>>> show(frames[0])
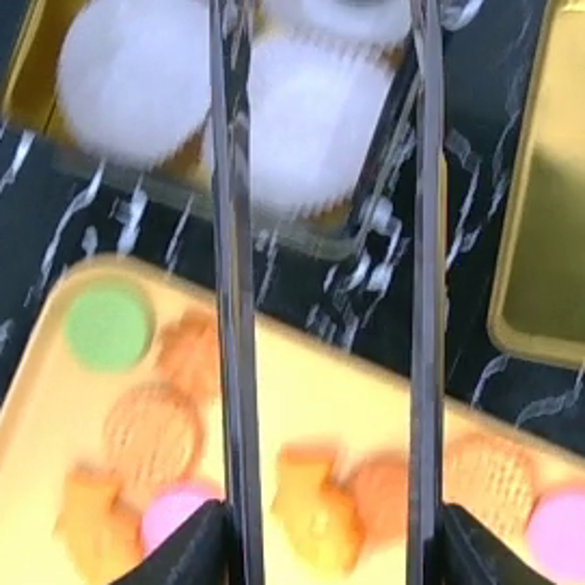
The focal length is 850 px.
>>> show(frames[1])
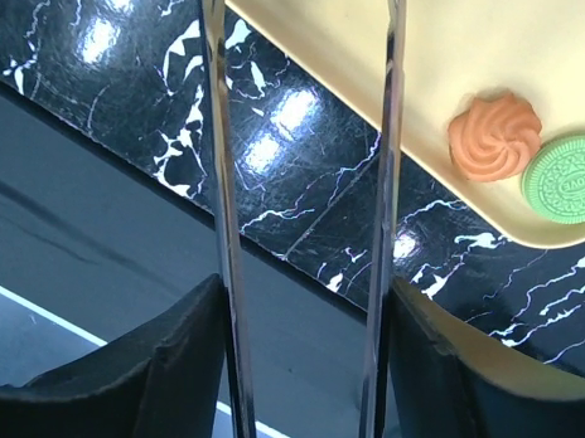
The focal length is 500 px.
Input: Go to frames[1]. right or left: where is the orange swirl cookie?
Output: Right.
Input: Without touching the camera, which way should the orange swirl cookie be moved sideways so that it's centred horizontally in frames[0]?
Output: Right.
